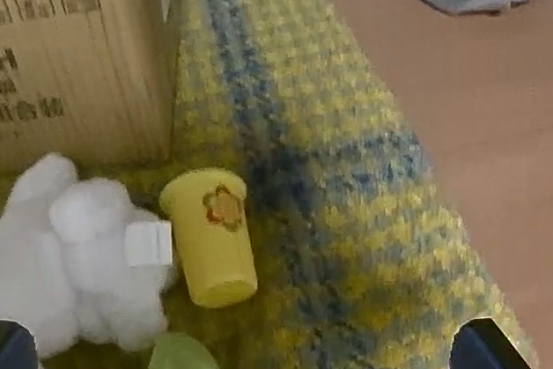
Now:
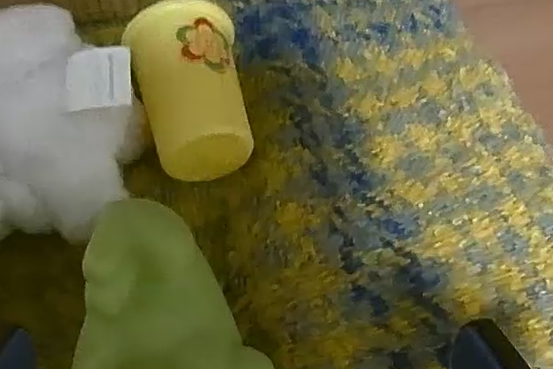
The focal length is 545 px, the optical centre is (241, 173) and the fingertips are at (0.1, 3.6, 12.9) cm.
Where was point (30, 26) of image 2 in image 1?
[99, 201]
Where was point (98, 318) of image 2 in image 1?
out of view
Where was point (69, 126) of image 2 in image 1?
[127, 275]
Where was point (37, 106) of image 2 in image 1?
[104, 259]
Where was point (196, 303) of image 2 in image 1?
out of view
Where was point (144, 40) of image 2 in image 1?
[178, 202]
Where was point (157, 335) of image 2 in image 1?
out of view
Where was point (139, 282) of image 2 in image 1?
out of view
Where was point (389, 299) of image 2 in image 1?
out of view
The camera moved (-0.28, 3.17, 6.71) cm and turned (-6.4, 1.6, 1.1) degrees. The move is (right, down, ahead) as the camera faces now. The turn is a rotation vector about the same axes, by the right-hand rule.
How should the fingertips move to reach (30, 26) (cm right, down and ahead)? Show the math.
In image 1: (99, 201)
Lens distortion: too large to triangulate
Depth ≈ 14.6 cm
Right of the camera ≈ -6.1 cm
Down from the camera ≈ -4.3 cm
From the fingertips = (right, down, depth) - fingertips = (-6.1, -4.3, 14.6) - (0.1, 3.6, 12.9) = (-6.2, -7.9, 1.7) cm
Would closing now pinch that exact spot? no
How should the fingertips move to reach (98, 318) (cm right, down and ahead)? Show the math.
In image 1: out of view, so can't triangulate
Depth ≈ 11.6 cm
Right of the camera ≈ -3.2 cm
Down from the camera ≈ 3.2 cm
From the fingertips = (right, down, depth) - fingertips = (-3.2, 3.2, 11.6) - (0.1, 3.6, 12.9) = (-3.3, -0.4, -1.3) cm
Would closing now pinch that exact spot? maybe
